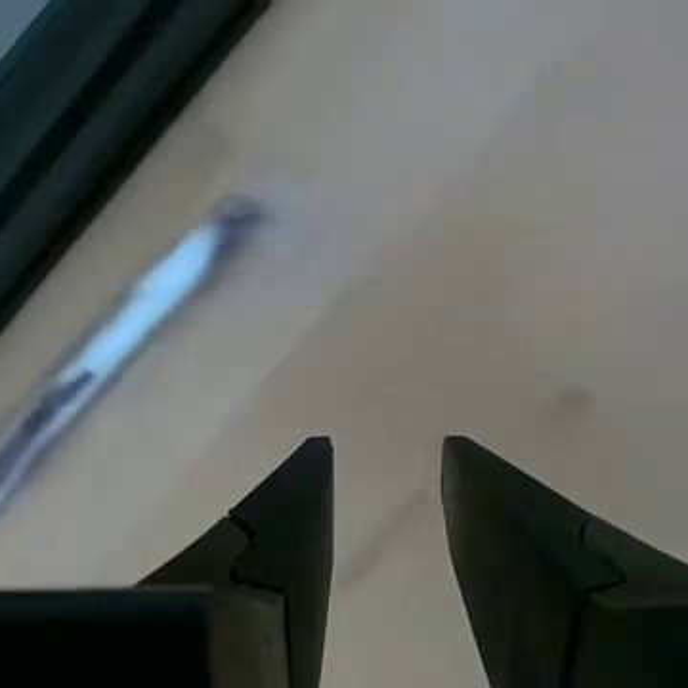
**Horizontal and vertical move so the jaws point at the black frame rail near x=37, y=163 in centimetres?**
That's 8.6 centimetres left and 4.6 centimetres up.

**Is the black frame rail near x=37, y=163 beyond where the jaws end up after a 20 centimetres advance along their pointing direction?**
no

